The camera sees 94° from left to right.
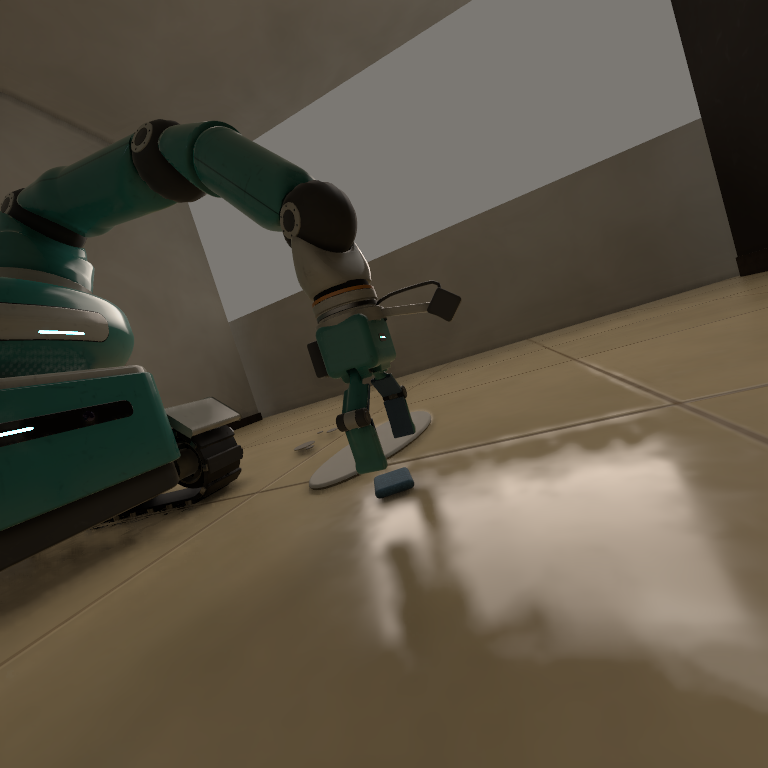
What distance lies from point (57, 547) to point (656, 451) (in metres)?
0.789

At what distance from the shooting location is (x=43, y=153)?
1.844 metres

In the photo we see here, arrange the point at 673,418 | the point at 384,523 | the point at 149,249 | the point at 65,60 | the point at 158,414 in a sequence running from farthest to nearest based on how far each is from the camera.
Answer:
the point at 149,249, the point at 65,60, the point at 158,414, the point at 673,418, the point at 384,523

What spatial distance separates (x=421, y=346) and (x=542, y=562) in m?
2.360

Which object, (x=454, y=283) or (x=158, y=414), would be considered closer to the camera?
(x=158, y=414)

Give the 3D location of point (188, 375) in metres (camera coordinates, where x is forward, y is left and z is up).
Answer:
(2.289, 1.254, 0.055)

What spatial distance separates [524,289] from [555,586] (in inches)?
92.21

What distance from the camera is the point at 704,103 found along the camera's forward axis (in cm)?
168.4

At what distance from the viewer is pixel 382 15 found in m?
1.961

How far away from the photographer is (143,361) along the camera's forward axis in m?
2.035

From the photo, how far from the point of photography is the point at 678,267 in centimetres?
199.0

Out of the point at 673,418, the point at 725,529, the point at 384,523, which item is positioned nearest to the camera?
the point at 725,529

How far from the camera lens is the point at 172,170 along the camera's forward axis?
0.442 m

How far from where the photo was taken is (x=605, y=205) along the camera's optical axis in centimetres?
205.2

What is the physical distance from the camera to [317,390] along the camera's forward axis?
2810 millimetres

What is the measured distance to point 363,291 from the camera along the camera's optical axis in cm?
32.3

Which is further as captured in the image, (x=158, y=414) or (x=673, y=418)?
(x=158, y=414)

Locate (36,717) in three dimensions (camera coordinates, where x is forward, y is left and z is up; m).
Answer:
(0.180, 0.175, -0.168)

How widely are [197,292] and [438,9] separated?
2.269 metres

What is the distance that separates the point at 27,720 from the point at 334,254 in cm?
35.2

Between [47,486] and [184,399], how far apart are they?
2064 mm

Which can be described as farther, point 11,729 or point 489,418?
point 489,418

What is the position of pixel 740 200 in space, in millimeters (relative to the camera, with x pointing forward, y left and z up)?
(1640, -1639, 843)
